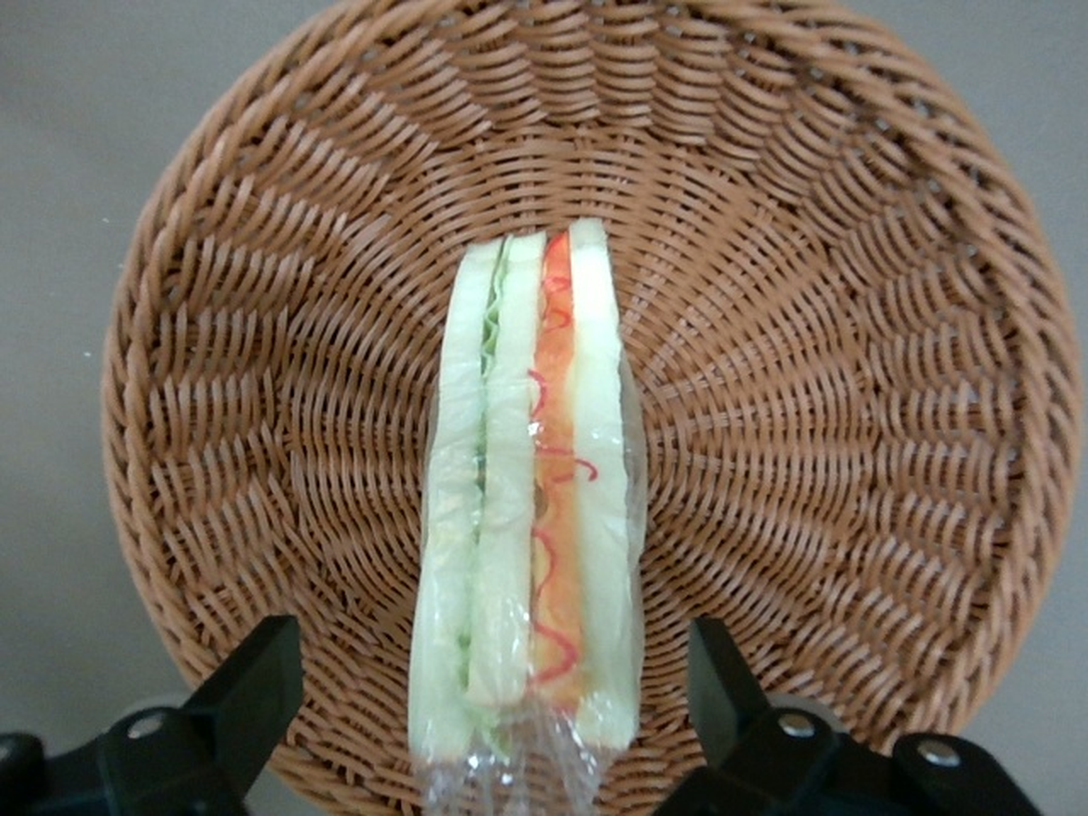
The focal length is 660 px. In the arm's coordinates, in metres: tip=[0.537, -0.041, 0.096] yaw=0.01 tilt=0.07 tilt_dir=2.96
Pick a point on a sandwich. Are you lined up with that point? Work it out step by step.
Sandwich: pixel (529, 495)
Where the gripper would land: (499, 627)
Gap right in the image ≈ 0.008 m
Gap up in the image ≈ 0.035 m
Image right, in the arm's axes = (cos(yaw), sin(yaw)) = (cos(0.01), sin(0.01)) = (1.000, 0.010)
Image up, in the arm's axes = (-sin(yaw), cos(yaw)) = (-0.010, 1.000)
Move = gap right × image right + gap up × image up = 0.008 × (1.000, 0.010) + 0.035 × (-0.010, 1.000) = (0.008, 0.035) m
New position = tip + move = (0.537, -0.041) + (0.008, 0.035) = (0.545, -0.006) m
Distance to move = √(0.008² + 0.035²) = 0.036 m
Lined up (within 0.02 m)? 0.036 ≥ 0.02, so no
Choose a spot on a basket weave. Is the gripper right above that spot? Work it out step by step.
Basket weave: pixel (816, 340)
Where the gripper would land: (499, 627)
Gap right in the image ≈ 0.100 m
Gap up in the image ≈ 0.066 m
Image right, in the arm's axes = (cos(yaw), sin(yaw)) = (cos(0.01), sin(0.01)) = (1.000, 0.010)
Image up, in the arm's axes = (-sin(yaw), cos(yaw)) = (-0.010, 1.000)
Move = gap right × image right + gap up × image up = 0.100 × (1.000, 0.010) + 0.066 × (-0.010, 1.000) = (0.099, 0.067) m
New position = tip + move = (0.537, -0.041) + (0.099, 0.067) = (0.636, 0.026) m
Distance to move = √(0.099² + 0.067²) = 0.120 m
Lined up (within 0.02 m)? 0.120 ≥ 0.02, so no
